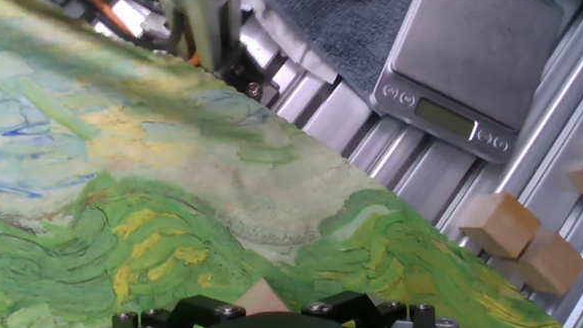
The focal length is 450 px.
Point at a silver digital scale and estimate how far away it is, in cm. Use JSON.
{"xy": [458, 82], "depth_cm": 31.4}
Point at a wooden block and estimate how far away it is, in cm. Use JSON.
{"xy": [501, 225], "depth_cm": 29.7}
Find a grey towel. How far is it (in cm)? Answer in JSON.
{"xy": [346, 23], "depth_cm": 32.1}
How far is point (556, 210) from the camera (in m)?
0.335
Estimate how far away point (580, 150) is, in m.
0.343
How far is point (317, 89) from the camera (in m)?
0.325
